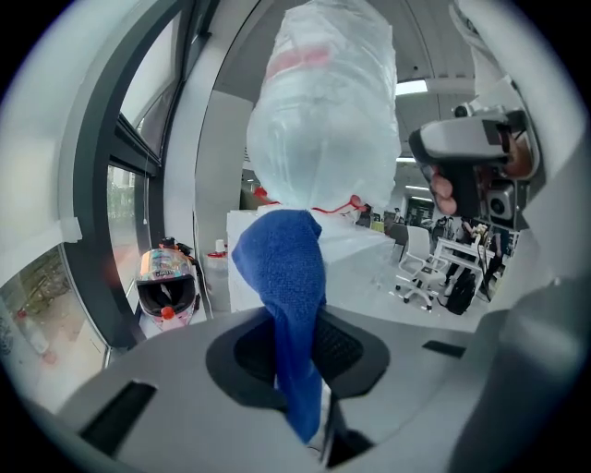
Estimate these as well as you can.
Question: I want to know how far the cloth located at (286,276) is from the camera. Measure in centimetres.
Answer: Somewhere near 8.5 cm.

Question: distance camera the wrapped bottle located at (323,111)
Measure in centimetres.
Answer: That's 12.8 cm.

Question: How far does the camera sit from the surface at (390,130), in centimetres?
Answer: About 13.6 cm.

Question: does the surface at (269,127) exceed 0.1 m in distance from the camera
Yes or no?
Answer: Yes

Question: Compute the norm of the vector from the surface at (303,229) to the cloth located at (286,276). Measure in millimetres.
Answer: I'd say 34 mm.

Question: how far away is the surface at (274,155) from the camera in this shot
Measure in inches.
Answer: 6.9 in, roughly.

